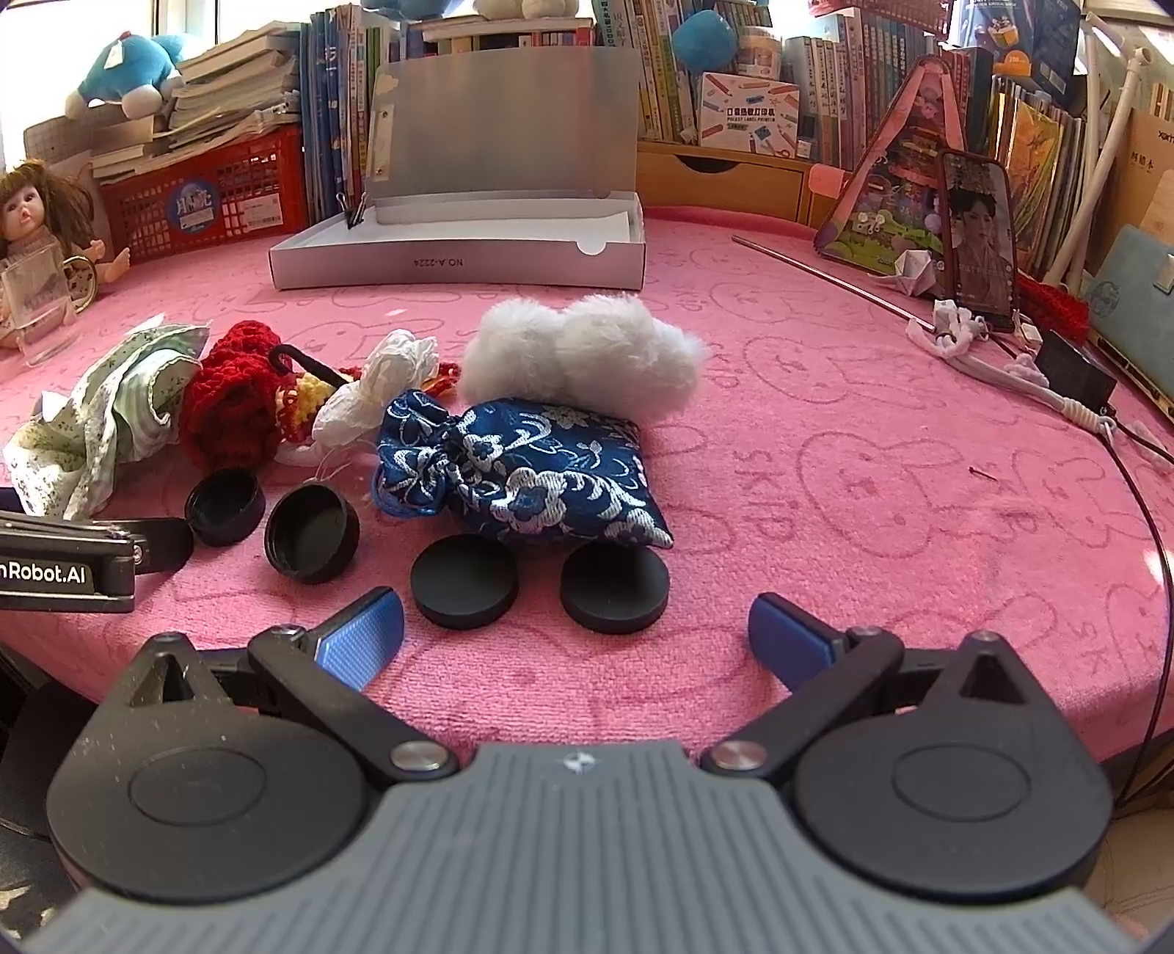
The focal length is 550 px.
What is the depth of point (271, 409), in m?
0.192
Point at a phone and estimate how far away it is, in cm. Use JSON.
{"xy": [980, 235], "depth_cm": 35.1}
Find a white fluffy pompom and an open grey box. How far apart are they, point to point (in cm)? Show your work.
White fluffy pompom: pixel (587, 353), depth ≈ 18.0 cm
Open grey box: pixel (454, 249), depth ≈ 35.8 cm
Gap in the image plane ≈ 14.8 cm
Depth gap = 35.8 - 18.0 = 17.8 cm
Distance = √(gap in the image plane² + depth gap²) = √(14.8² + 17.8²) = 23.1 cm
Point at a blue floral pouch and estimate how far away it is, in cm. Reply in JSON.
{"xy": [521, 470], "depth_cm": 15.9}
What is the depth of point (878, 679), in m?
0.071
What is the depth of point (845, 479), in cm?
20.9
